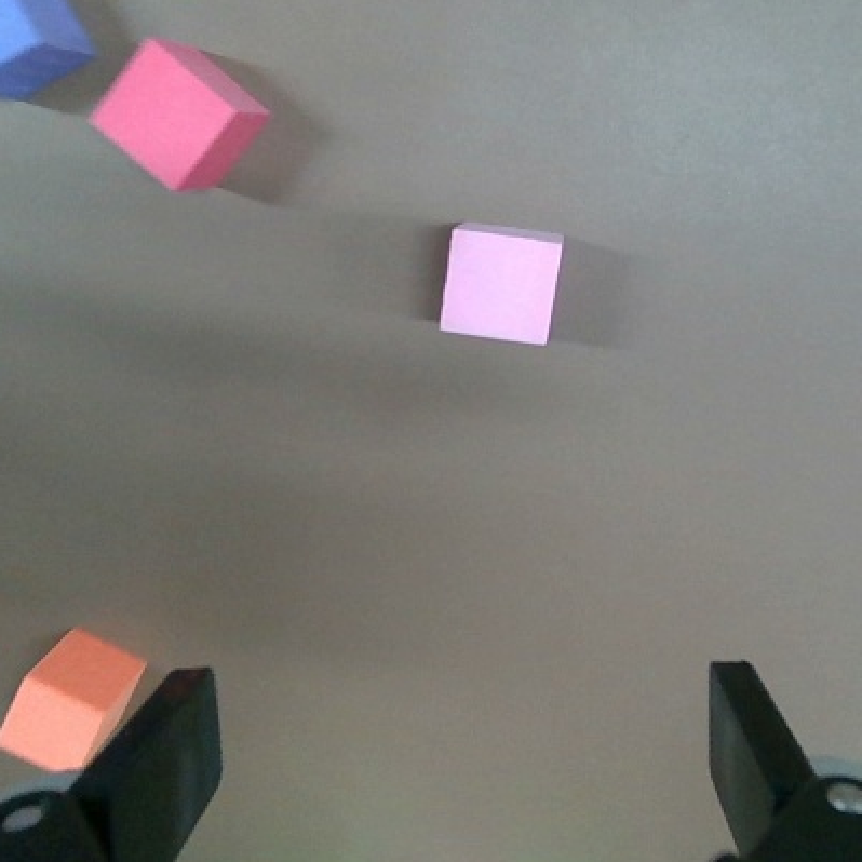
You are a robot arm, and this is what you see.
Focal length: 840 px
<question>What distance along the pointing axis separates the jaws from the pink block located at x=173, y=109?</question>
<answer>31.3 centimeters.</answer>
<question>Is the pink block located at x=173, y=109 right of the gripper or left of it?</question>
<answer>Left.</answer>
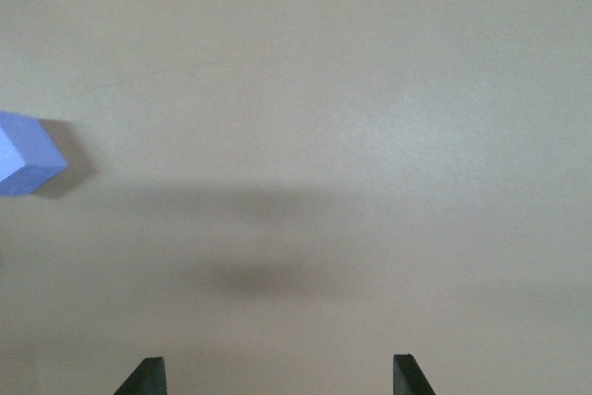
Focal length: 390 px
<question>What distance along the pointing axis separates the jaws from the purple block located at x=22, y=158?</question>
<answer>21.5 centimeters.</answer>
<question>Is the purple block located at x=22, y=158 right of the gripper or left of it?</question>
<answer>Left.</answer>
